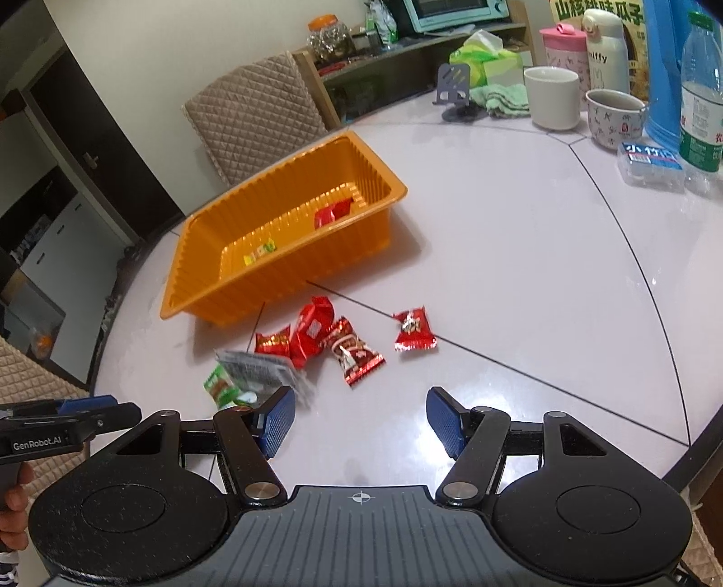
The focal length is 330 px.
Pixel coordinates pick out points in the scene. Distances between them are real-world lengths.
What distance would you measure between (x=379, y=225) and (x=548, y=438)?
0.902 ft

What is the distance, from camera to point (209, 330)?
0.37m

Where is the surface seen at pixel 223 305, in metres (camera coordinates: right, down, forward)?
(-0.147, -0.008, 0.337)

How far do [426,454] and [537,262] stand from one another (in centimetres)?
19.1

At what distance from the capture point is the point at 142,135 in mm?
1066

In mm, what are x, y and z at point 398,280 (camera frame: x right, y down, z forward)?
(35, -30, 317)

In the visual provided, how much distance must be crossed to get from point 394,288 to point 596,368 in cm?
19.1

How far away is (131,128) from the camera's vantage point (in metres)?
1.02

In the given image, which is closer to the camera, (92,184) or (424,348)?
(424,348)

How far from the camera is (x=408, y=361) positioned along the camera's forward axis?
262 millimetres

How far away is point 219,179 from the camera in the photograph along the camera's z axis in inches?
53.28

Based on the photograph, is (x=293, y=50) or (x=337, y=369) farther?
(x=293, y=50)

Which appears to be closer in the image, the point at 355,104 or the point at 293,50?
the point at 293,50

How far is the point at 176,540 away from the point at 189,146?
5.088 feet

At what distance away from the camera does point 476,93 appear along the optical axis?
0.47 m

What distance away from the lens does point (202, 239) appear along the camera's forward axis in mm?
443

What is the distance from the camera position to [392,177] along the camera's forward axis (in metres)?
0.30

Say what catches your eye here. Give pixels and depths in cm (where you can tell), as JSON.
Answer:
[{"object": "orange tray", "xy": [289, 276], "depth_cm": 33.9}, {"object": "pink tumbler", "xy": [565, 50]}, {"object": "green-ended candy", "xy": [222, 384], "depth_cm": 29.4}, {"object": "red packet", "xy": [332, 212]}, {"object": "water bottle", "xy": [701, 90]}, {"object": "quilted chair", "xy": [253, 118], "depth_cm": 102.0}]
